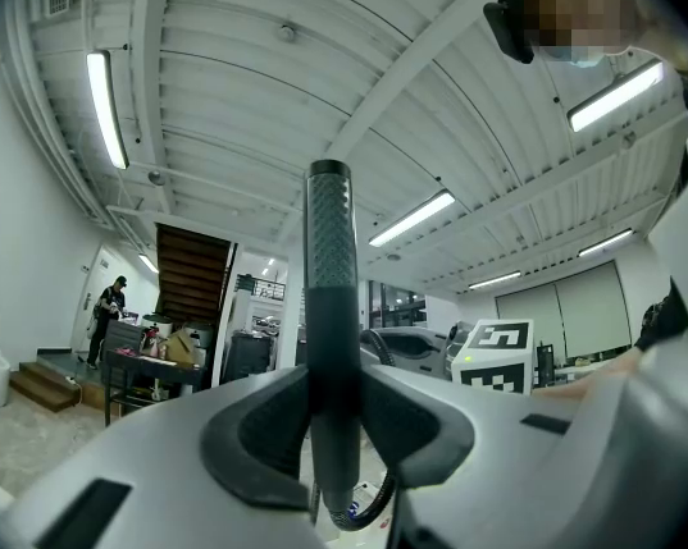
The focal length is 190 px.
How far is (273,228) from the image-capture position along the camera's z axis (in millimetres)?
2724

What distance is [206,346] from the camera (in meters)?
2.563

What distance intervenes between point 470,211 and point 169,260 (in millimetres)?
4700

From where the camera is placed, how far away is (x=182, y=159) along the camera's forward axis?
144.3 cm

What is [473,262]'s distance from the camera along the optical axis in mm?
3592

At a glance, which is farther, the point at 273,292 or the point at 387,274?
the point at 273,292

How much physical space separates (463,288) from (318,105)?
5.567 m

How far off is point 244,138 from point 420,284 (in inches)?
179.92

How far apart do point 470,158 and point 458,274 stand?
10.365ft

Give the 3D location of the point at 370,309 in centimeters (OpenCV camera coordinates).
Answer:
(92.1, 117.8, 651.0)

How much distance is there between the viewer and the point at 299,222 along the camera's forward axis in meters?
2.591

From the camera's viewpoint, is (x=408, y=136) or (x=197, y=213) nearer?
(x=408, y=136)

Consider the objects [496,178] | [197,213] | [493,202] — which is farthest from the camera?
[197,213]

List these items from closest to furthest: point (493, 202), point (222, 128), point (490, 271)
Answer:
1. point (222, 128)
2. point (493, 202)
3. point (490, 271)

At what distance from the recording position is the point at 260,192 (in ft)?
6.676

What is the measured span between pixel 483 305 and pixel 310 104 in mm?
6241

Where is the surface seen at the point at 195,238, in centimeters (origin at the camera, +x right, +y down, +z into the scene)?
(-239.5, -58.8, 260.1)

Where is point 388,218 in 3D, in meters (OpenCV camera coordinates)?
(0.593, -0.739, 2.468)

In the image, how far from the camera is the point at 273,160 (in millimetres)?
1639

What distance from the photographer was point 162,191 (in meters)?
1.577

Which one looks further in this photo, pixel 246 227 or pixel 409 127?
pixel 246 227

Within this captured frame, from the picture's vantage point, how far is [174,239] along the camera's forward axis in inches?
96.17

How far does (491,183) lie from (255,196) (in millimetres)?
2546
